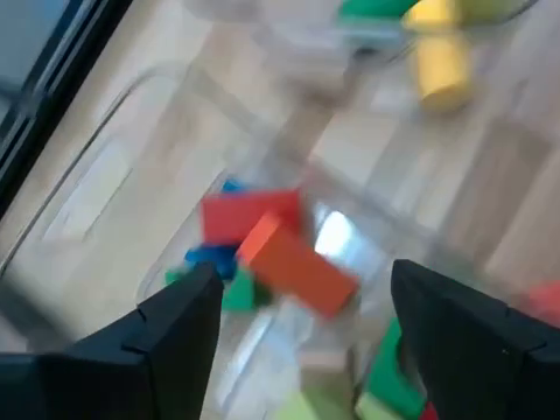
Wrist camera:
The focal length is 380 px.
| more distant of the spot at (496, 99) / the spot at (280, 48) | the spot at (280, 48) |
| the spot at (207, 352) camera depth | 0.089 m |
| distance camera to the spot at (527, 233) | 0.227 m |
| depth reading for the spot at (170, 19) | 0.339 m |
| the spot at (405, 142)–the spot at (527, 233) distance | 0.092 m |
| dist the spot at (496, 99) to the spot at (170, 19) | 0.275 m |
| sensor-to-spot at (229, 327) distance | 0.264 m |
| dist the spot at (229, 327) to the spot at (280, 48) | 0.217 m |
